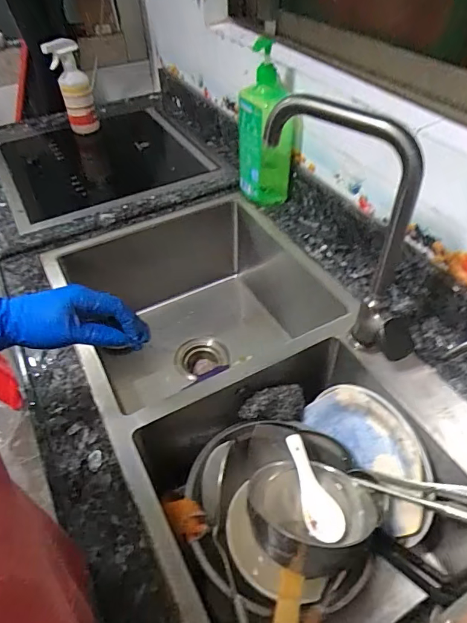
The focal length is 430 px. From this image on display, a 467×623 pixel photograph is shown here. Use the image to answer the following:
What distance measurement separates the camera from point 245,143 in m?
0.794

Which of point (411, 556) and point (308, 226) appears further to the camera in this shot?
point (308, 226)

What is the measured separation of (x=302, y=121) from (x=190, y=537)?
64.0 cm

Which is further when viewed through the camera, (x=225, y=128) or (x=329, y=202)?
(x=225, y=128)

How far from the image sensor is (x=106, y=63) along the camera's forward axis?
3.702ft

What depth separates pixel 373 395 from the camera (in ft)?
1.873

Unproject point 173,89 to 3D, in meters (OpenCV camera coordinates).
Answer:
(-0.162, -0.598, 1.160)

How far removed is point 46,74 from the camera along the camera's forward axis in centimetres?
105.2

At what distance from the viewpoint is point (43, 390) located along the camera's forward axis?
0.572 meters

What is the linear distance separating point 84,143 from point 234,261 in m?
0.501

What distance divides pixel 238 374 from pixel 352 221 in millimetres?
346

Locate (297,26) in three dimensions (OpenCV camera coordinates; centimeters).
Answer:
(11.1, -49.1, 74.2)

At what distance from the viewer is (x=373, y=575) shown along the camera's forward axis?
517 millimetres

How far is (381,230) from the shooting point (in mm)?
693

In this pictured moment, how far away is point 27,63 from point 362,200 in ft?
3.119

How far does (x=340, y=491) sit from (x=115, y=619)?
286 mm

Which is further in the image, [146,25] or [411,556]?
[146,25]

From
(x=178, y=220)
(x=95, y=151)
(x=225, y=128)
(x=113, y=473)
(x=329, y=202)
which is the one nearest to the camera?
(x=113, y=473)

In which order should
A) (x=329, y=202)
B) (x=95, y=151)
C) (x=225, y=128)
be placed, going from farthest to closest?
1. (x=95, y=151)
2. (x=225, y=128)
3. (x=329, y=202)

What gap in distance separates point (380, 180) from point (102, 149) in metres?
0.722

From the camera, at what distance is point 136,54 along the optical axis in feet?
4.086

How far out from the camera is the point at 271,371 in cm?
60.7

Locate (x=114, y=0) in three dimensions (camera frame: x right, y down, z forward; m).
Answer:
(-0.318, -0.830, 1.147)
